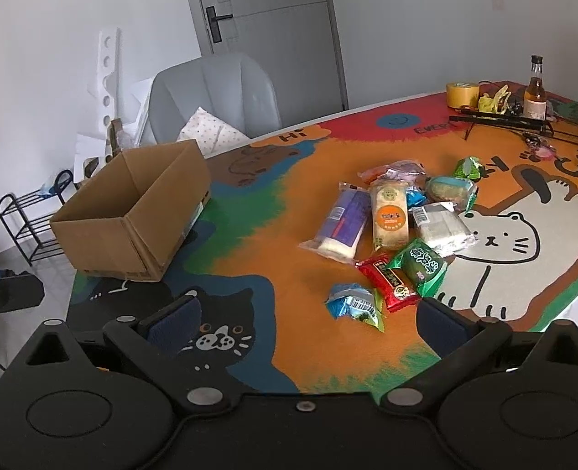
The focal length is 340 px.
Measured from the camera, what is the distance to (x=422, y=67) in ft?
4.226

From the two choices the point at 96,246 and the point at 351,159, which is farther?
the point at 351,159

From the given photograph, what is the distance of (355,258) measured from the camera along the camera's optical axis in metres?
0.363

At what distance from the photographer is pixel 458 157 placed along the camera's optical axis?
0.491m

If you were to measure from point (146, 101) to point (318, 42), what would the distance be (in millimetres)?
1119

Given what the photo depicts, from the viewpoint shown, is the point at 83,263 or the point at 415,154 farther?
the point at 415,154

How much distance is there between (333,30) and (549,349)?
89.40 inches

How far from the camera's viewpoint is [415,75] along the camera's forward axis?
136.7cm

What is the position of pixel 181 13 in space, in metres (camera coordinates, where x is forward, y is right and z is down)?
(1.596, -0.637, -1.258)

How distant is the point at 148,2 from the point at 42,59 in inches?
28.91

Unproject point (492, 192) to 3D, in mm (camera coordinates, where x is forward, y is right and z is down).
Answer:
(400, 273, -55)

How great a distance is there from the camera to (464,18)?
91.9 cm

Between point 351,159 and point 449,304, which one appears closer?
point 449,304

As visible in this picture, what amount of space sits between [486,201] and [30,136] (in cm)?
235.7

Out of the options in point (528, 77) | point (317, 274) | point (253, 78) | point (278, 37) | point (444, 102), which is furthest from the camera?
point (278, 37)

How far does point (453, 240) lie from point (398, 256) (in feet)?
0.226

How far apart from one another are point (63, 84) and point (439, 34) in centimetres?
201.7

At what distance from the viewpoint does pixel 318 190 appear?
1.613 ft

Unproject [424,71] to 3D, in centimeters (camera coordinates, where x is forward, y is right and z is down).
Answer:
(129.2, 58.7, -71.1)

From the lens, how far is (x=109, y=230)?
344mm

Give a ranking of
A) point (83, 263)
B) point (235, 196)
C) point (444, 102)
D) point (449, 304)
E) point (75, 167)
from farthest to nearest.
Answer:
point (75, 167), point (444, 102), point (235, 196), point (83, 263), point (449, 304)

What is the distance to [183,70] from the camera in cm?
113.9

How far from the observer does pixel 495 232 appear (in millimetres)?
342
